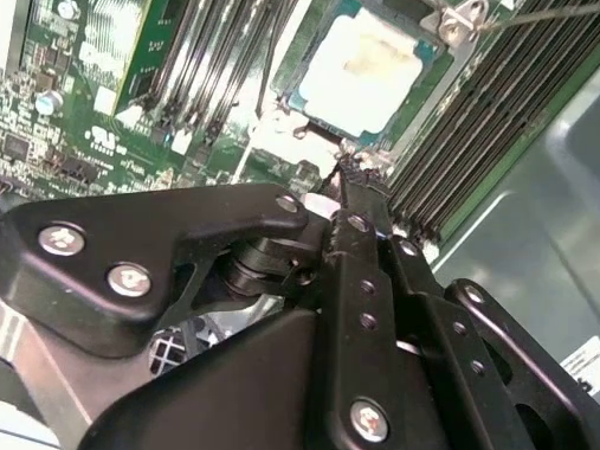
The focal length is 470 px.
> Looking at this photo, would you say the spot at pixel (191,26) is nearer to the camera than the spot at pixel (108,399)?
nope
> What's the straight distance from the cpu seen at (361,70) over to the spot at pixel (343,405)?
about 0.163 metres
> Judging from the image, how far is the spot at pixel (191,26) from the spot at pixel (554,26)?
about 0.151 metres
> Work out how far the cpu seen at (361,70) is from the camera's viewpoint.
about 0.197 metres
